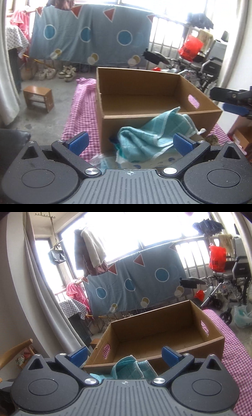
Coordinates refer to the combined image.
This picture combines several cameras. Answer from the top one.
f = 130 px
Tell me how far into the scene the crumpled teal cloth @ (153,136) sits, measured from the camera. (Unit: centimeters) It's 19.3 cm away.
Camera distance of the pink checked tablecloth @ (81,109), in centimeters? Around 39.9 cm.
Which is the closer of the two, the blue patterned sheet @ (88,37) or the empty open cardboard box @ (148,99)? The empty open cardboard box, it seems.
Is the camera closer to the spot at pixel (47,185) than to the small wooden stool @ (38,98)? Yes
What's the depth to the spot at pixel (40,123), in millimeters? Close to 879 mm.
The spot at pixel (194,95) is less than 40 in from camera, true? Yes
